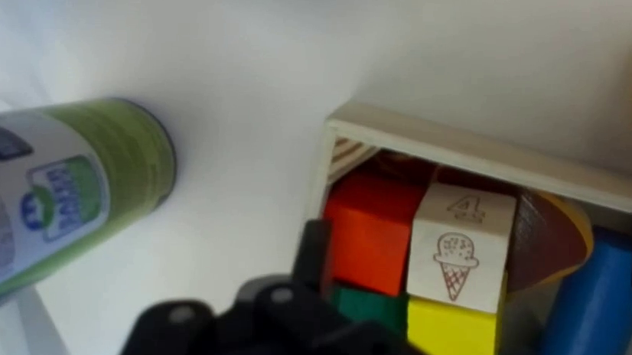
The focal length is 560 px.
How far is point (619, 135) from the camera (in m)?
0.215
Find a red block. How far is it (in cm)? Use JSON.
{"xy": [369, 230], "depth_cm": 18.1}
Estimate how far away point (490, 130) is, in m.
0.216
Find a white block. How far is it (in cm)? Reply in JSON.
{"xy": [457, 245], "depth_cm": 17.6}
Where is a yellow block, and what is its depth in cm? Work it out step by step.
Position in the image: (452, 333)
Endpoints: (407, 329), (496, 345)
Size in the image = √((496 − 407)² + (345 − 329)²) = 90 px
Actual size ≈ 3.0 cm
Distance from the camera = focal length × actual size ÷ size in the image = 560 × 3.0 ÷ 90 = 18.7 cm
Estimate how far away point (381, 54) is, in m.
0.211
